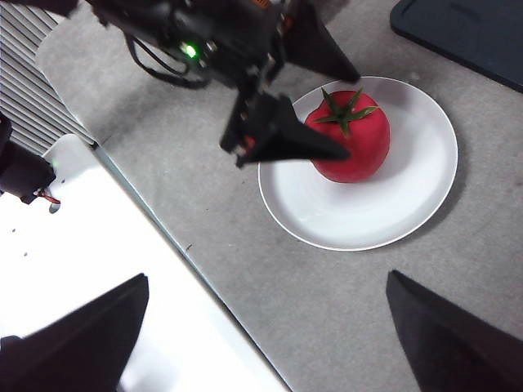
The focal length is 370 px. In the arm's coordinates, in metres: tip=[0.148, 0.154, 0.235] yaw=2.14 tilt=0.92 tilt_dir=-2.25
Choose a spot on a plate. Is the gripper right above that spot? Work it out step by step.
Plate: pixel (368, 214)
Where the gripper would land: (366, 348)
Gap right in the picture ≈ 0.016 m
Gap up in the picture ≈ 0.113 m
Picture right, in the arm's axes = (cos(yaw), sin(yaw)) = (cos(2.14), sin(2.14)) = (-0.539, 0.842)
Picture up, in the arm's axes = (-sin(yaw), cos(yaw)) = (-0.842, -0.539)
Move = gap right × picture right + gap up × picture up = 0.016 × (-0.539, 0.842) + 0.113 × (-0.842, -0.539) = (-0.104, -0.047) m
New position = tip + move = (0.148, 0.154) + (-0.104, -0.047) = (0.044, 0.107) m
Distance to move = √((-0.104)² + (-0.047)²) = 0.114 m
Lined up (within 0.02 m)? 0.114 ≥ 0.02, so no
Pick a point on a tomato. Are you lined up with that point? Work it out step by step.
Tomato: pixel (349, 118)
Where the gripper would land: (366, 348)
Gap right in the picture ≈ 0.017 m, after correcting for the viewing angle (in raw pixels, the point is left of the landing spot)
Gap up in the picture ≈ 0.173 m
Picture right, in the arm's axes = (cos(yaw), sin(yaw)) = (cos(2.14), sin(2.14)) = (-0.539, 0.842)
Picture up, in the arm's axes = (-sin(yaw), cos(yaw)) = (-0.842, -0.539)
Move = gap right × picture right + gap up × picture up = 0.017 × (-0.539, 0.842) + 0.173 × (-0.842, -0.539) = (-0.155, -0.079) m
New position = tip + move = (0.148, 0.154) + (-0.155, -0.079) = (-0.007, 0.075) m
Distance to move = √((-0.155)² + (-0.079)²) = 0.174 m
Lined up (within 0.02 m)? 0.174 ≥ 0.02, so no
